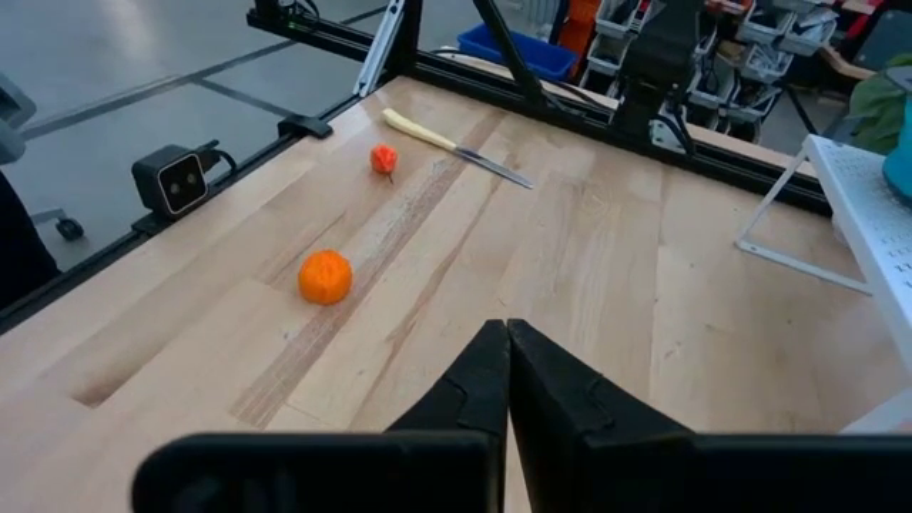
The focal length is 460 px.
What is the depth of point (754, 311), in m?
0.444
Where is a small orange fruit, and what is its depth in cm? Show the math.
Location: (324, 275)
Edges: (298, 277), (352, 277)
Size in the image = 352 - 298 = 54 px
Real size ≈ 4.1 cm
Depth = focal length × real size / size in the image = 460 × 4.1 / 54 = 34.9 cm
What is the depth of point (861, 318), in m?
0.466
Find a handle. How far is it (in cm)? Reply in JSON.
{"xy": [401, 123], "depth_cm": 58.2}
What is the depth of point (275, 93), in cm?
234.5
